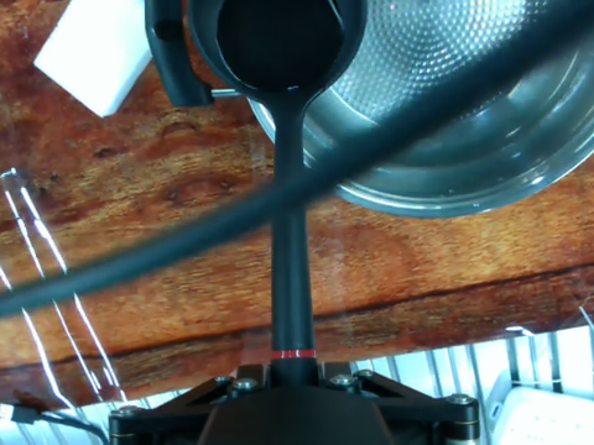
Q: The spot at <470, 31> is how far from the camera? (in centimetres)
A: 45.1
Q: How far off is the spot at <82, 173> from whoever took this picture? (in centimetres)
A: 53.4
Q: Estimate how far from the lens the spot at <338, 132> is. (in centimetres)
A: 46.9
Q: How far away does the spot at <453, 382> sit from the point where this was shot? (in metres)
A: 0.590
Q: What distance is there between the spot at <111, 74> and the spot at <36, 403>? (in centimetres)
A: 40.2
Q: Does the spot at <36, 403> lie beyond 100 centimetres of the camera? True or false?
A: False
